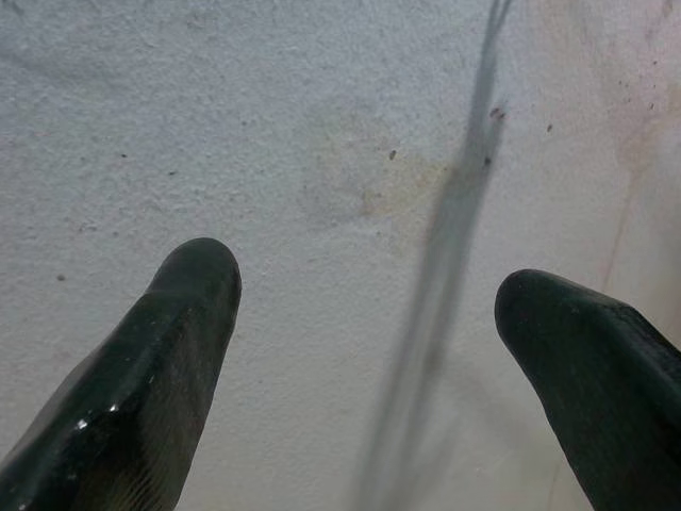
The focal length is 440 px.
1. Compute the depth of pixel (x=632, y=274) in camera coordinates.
36.0 cm
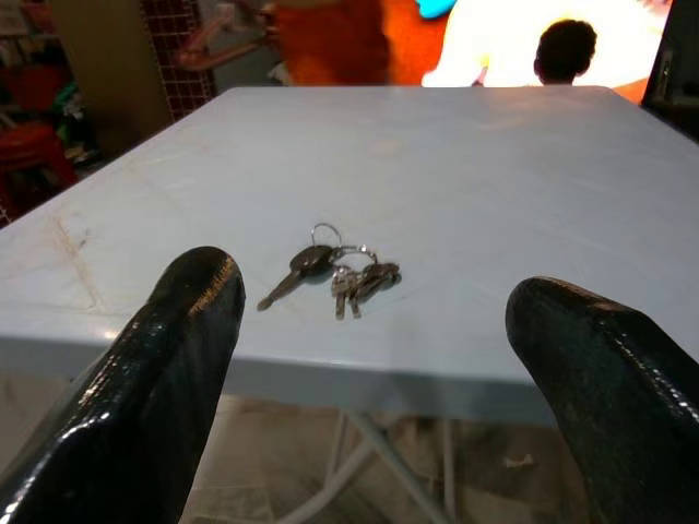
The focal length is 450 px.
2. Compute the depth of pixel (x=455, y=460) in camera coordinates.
95.7 cm
